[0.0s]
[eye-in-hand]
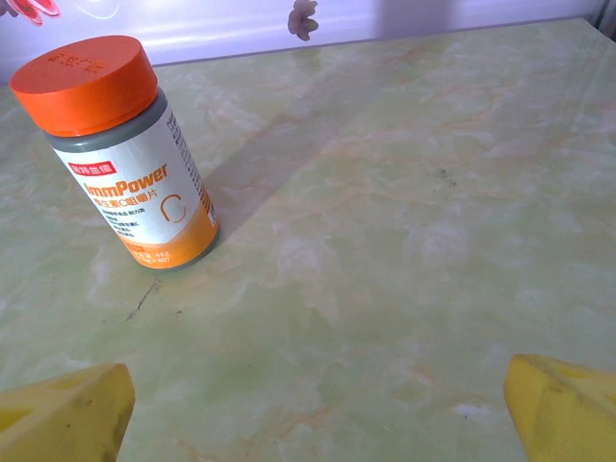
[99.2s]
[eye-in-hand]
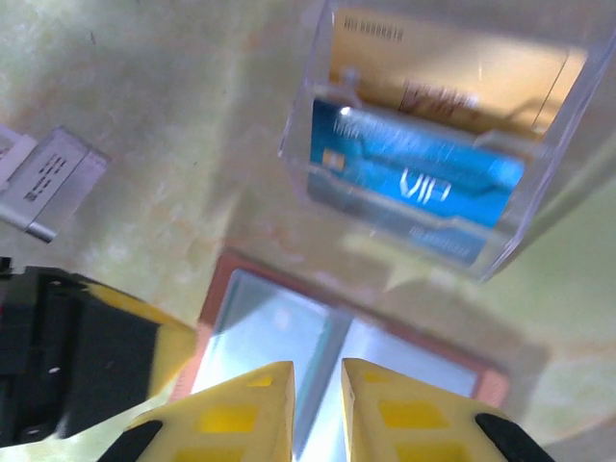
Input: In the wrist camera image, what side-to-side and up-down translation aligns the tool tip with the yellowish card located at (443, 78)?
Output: It needs 50 millimetres to the right and 65 millimetres up.
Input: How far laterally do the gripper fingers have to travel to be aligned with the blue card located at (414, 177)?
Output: Roughly 42 millimetres to the right.
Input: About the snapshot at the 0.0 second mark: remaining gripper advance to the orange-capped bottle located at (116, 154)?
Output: Around 81 millimetres forward.
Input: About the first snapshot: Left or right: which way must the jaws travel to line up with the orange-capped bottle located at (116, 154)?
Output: Hmm, left.
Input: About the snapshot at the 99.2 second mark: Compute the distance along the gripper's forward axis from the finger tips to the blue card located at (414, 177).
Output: About 85 millimetres, forward only.
